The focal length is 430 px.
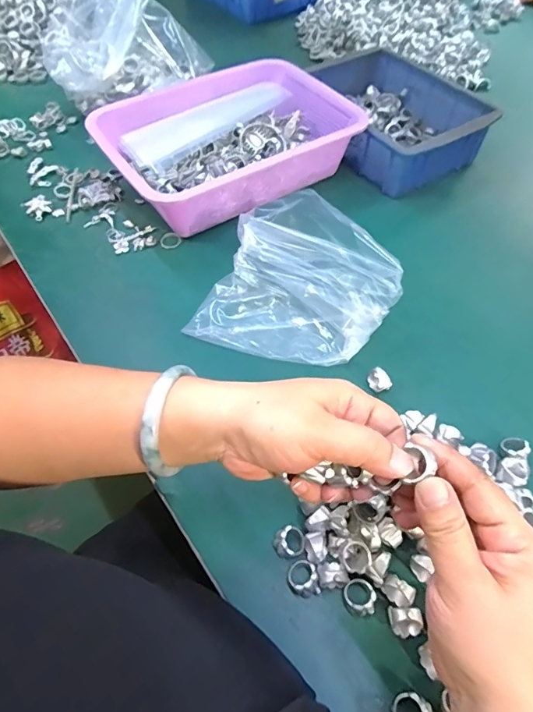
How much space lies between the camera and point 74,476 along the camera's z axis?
0.29 metres

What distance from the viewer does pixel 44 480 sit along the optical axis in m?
0.28

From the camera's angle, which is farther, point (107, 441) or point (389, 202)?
point (389, 202)

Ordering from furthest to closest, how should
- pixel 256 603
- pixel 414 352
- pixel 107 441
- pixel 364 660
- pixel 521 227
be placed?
pixel 521 227, pixel 414 352, pixel 256 603, pixel 364 660, pixel 107 441

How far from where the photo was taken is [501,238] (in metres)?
0.53

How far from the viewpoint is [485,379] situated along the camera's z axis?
423 mm

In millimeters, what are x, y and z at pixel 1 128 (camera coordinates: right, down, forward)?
(-400, -343, 654)

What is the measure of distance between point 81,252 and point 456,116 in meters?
0.53

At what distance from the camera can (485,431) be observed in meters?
0.39

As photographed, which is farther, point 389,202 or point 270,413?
point 389,202

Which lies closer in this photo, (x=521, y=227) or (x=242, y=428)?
(x=242, y=428)

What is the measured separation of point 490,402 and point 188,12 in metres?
1.13

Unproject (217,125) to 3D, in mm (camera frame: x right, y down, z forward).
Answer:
(-66, -307, 579)

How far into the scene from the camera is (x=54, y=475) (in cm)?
28.2

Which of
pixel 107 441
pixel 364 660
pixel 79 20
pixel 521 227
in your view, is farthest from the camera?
pixel 79 20

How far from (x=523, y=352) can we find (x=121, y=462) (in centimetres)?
39.6

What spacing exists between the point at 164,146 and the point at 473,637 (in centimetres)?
59.1

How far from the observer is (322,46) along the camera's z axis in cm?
79.9

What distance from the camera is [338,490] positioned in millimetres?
255

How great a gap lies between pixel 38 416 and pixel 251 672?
0.598 ft

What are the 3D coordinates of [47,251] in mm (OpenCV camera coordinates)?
(-261, -125, 518)

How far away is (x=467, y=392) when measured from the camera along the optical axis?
1.353 ft
